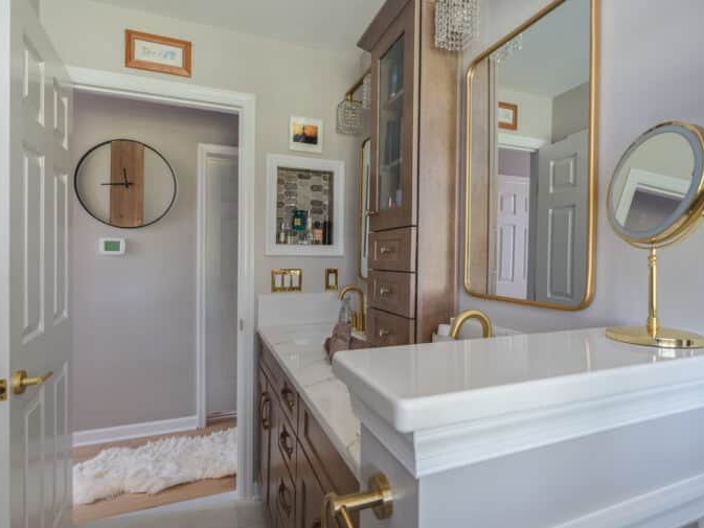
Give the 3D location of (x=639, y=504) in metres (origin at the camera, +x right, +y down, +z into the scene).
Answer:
(0.42, 0.35, 0.55)

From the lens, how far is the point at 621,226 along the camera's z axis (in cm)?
70

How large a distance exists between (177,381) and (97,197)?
1.40 m

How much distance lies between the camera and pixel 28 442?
1195mm

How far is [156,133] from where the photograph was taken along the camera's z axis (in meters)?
2.76

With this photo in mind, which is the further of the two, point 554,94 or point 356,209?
point 356,209

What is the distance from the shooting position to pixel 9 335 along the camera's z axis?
1009mm

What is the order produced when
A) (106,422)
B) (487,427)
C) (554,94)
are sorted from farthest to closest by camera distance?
1. (106,422)
2. (554,94)
3. (487,427)

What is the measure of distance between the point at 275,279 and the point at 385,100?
1121mm

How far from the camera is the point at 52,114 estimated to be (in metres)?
1.42

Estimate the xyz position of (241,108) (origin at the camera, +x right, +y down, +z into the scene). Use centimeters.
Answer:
(-59, -83, 207)

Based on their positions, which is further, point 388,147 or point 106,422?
point 106,422

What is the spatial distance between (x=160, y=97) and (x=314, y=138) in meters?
0.79

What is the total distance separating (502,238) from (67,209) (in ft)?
5.50

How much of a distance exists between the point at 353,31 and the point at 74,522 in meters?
2.82

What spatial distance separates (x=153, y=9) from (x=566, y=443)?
7.75ft

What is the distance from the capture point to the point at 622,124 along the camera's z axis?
0.81m

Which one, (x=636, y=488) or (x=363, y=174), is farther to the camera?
(x=363, y=174)

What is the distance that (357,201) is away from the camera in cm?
228

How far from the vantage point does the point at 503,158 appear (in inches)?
44.9

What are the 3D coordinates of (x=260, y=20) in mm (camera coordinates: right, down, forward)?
(-457, -1228, 1945)

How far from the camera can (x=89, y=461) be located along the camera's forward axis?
240 centimetres

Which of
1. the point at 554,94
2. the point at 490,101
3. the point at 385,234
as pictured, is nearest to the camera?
the point at 554,94
